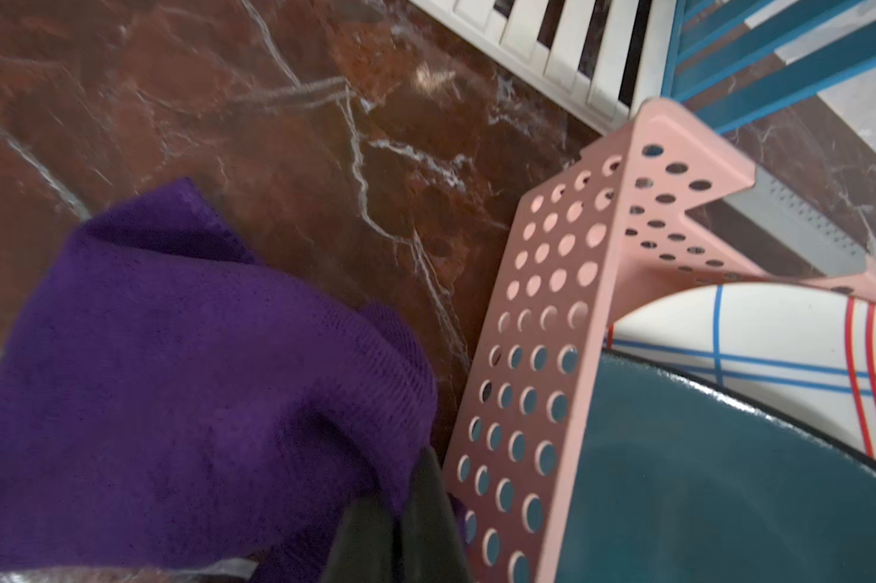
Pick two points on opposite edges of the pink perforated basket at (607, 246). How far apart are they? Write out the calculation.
True size ~ 17.0 cm
Edge pixels: (458, 497), (731, 146)
Apparent size = sqrt((731 - 458)**2 + (497 - 146)**2) = 445 px
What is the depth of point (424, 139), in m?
0.209
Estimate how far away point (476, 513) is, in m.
0.140
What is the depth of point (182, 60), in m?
0.175
